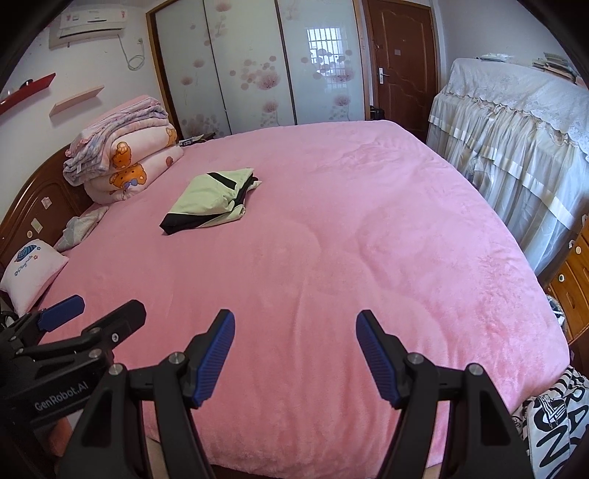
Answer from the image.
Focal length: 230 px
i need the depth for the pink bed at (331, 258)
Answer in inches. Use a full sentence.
The pink bed at (331, 258) appears at a camera distance of 17.9 in.

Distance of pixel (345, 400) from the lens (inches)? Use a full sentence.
In this image, the depth of pixel (345, 400) is roughly 10.2 in.

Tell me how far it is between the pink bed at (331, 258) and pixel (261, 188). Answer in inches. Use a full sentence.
The segment joining the pink bed at (331, 258) and pixel (261, 188) has a length of 16.0 in.

